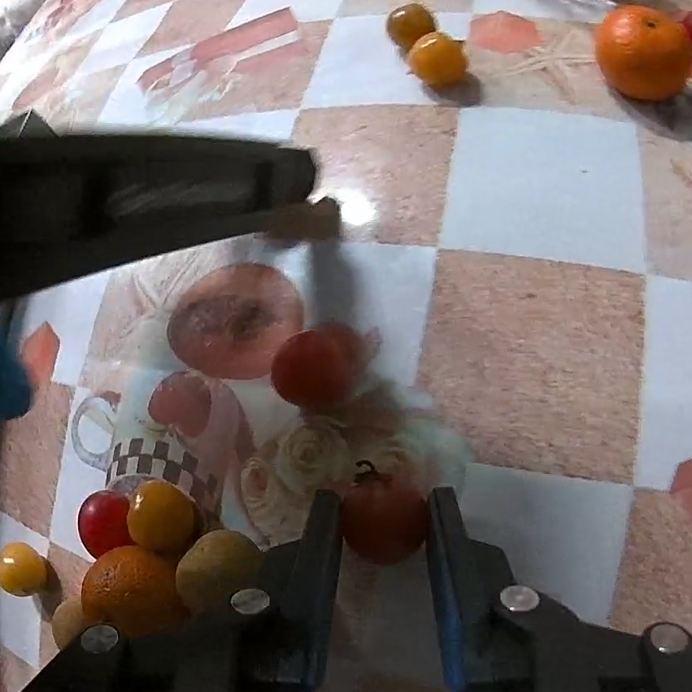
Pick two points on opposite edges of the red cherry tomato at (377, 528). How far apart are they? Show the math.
True span ≈ 2.1 cm
Opposite edges: (362, 557), (403, 480)
Span in pixels = √((403 − 362)² + (557 − 480)²) = 87 px
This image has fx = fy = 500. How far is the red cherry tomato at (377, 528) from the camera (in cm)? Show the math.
Distance from the camera = focal length × true span / span in pixels = 500 × 2.1 / 87 = 12.1 cm
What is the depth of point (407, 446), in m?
0.139
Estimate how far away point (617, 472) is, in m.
0.124
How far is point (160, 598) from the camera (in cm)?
12.3
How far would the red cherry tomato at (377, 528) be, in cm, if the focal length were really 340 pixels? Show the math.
Distance from the camera = focal length × true span / span in pixels = 340 × 2.1 / 87 = 8.2 cm
